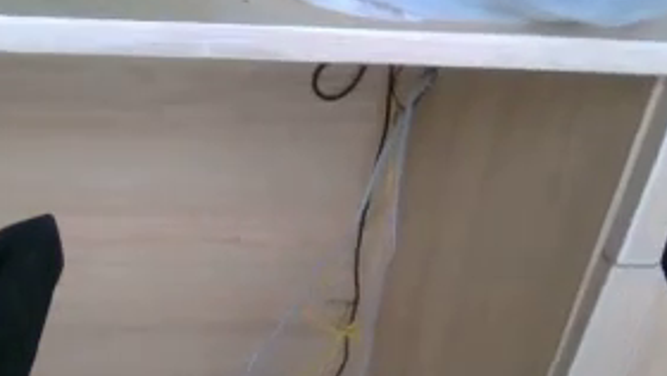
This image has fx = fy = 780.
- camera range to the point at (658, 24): 44.1cm.
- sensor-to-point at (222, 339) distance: 103.8cm.
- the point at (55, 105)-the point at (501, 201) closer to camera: The point at (501, 201).
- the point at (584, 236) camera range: 51.8cm.
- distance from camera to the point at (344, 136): 89.2cm.
